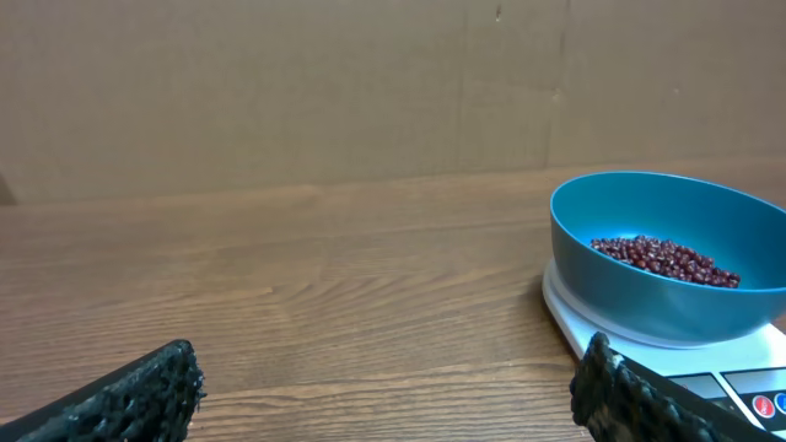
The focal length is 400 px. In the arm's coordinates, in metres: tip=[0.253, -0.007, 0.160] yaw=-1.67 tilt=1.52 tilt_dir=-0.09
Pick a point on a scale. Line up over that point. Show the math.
Scale: at (732, 370)
Going straight down, the gripper lands: below the image
Gap right in the image ≈ 0.229 m
Gap up in the image ≈ 0.122 m
Image right, in the arm's axes = (cos(yaw), sin(yaw)) = (cos(-1.67), sin(-1.67)) = (-0.099, -0.995)
Image up, in the arm's axes = (-sin(yaw), cos(yaw)) = (0.995, -0.099)
Move = gap right · image right + gap up · image up = 0.229 · (-0.099, -0.995) + 0.122 · (0.995, -0.099) = (0.099, -0.240) m
Goal = tip + move = (0.253, -0.007) + (0.099, -0.240) = (0.352, -0.247) m
Length of the move = √(0.099² + (-0.240)²) = 0.260 m
Lined up before moving (within 0.02 m)? 0.260 ≥ 0.02, so no
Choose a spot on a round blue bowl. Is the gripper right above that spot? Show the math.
Round blue bowl: at (609, 204)
Going straight down, the gripper lands: below the image
Gap right in the image ≈ 0.198 m
Gap up in the image ≈ 0.266 m
Image right, in the arm's axes = (cos(yaw), sin(yaw)) = (cos(-1.67), sin(-1.67)) = (-0.099, -0.995)
Image up, in the arm's axes = (-sin(yaw), cos(yaw)) = (0.995, -0.099)
Move = gap right · image right + gap up · image up = 0.198 · (-0.099, -0.995) + 0.266 · (0.995, -0.099) = (0.245, -0.223) m
Goal = tip + move = (0.253, -0.007) + (0.245, -0.223) = (0.498, -0.230) m
Length of the move = √(0.245² + (-0.223)²) = 0.331 m
Lined up (within 0.02 m)? 0.331 ≥ 0.02, so no
